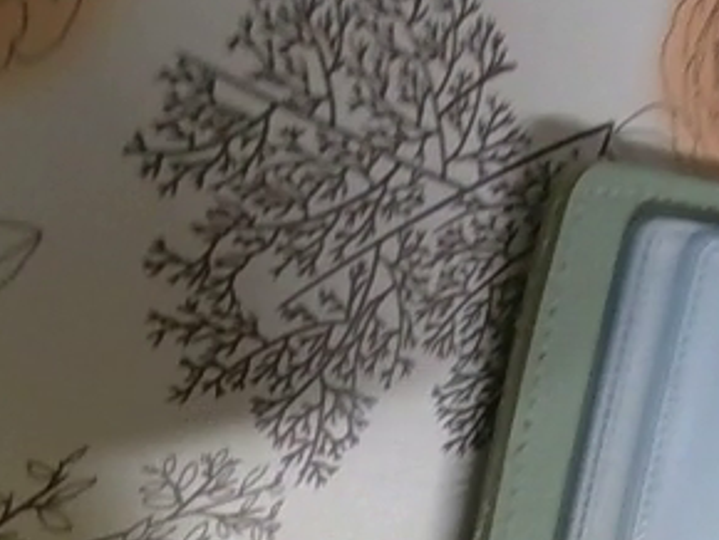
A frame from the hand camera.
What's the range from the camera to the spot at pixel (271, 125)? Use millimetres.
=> 103 mm, roughly.
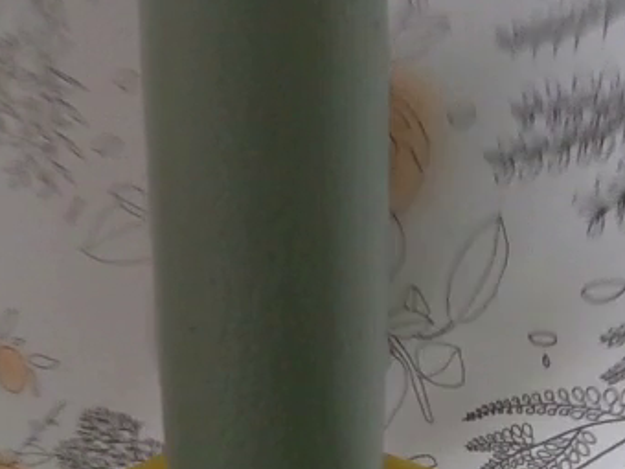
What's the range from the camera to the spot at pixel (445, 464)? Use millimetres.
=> 137 mm, roughly.
